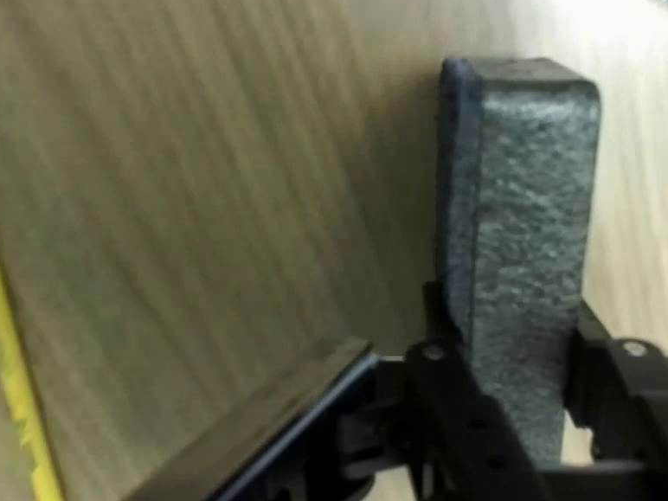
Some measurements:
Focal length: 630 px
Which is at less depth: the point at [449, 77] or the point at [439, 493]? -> the point at [439, 493]
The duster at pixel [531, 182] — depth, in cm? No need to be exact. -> 13 centimetres
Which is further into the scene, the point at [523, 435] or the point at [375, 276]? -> the point at [375, 276]
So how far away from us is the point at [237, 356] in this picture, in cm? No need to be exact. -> 22 centimetres
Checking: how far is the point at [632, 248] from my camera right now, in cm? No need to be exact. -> 19 centimetres
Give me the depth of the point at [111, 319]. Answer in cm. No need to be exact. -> 21 centimetres
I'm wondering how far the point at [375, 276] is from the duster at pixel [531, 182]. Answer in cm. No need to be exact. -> 8 centimetres
